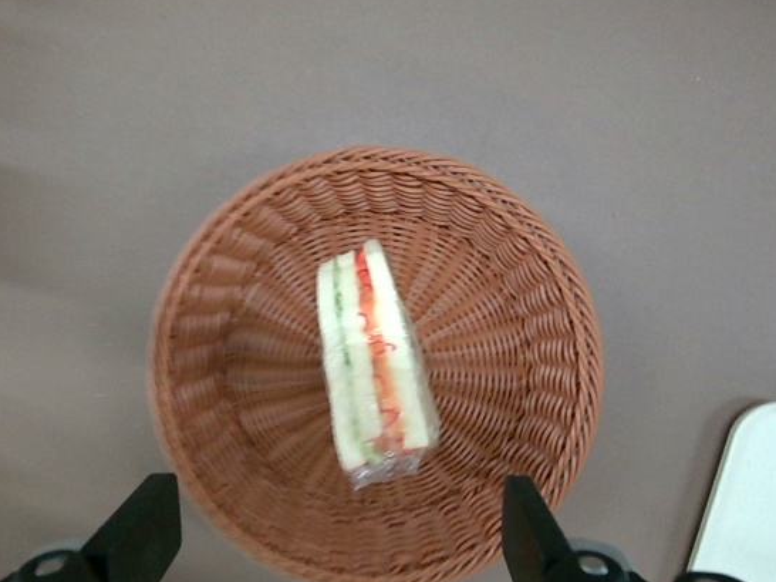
Is the gripper located left or right of the basket at (242, 386) in the camera view?
A. left B. right
B
Which way must the basket at (242, 386) move to reach the sandwich, left or right?
A. right B. left
A
Will moving the gripper forward by 4 in overshoot the sandwich at the fingertips?
A. Yes B. No
B
